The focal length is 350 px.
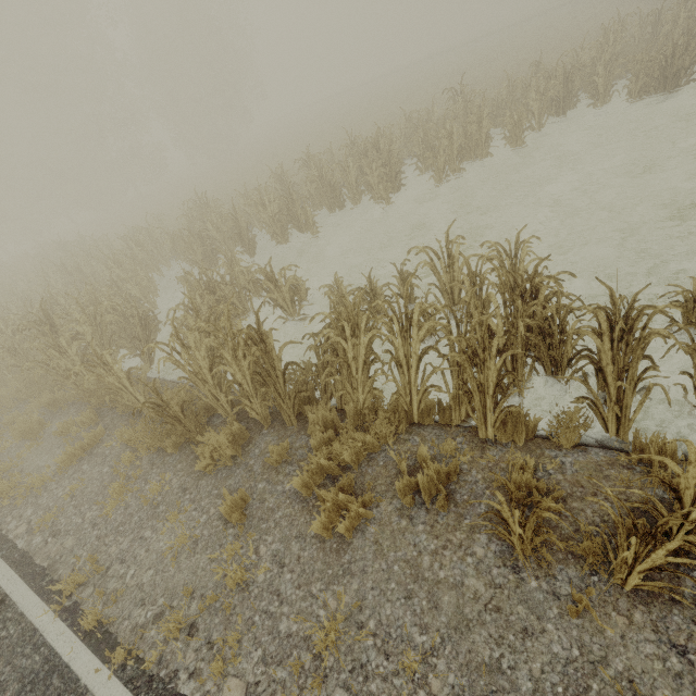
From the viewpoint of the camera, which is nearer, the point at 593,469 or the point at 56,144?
the point at 593,469

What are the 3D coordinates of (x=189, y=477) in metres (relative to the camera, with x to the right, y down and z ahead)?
(-2.25, 1.85, 4.95)

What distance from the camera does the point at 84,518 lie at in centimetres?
507

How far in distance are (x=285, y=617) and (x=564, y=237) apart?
330 inches

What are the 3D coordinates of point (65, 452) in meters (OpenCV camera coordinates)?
(-4.93, 1.83, 6.08)

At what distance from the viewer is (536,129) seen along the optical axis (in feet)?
37.9

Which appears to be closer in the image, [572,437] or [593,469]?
[593,469]

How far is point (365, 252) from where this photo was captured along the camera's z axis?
10156 millimetres

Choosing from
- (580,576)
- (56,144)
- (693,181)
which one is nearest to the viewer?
(580,576)

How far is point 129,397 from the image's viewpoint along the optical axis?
20.5 feet

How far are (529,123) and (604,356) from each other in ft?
42.1

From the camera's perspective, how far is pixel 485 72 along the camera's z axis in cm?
2088

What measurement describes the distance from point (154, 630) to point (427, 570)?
2.76m

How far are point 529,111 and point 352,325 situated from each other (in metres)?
11.5

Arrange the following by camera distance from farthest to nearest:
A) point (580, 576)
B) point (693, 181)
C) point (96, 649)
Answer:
1. point (693, 181)
2. point (96, 649)
3. point (580, 576)

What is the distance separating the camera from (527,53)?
789 inches

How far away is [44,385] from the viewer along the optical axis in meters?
8.52

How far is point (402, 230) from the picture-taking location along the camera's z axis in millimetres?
10469

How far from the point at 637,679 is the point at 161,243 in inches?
634

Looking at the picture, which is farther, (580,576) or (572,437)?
(572,437)

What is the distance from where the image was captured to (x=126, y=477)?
5.40m

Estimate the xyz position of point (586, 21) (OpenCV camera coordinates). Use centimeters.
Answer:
(1534, -2100, 2236)
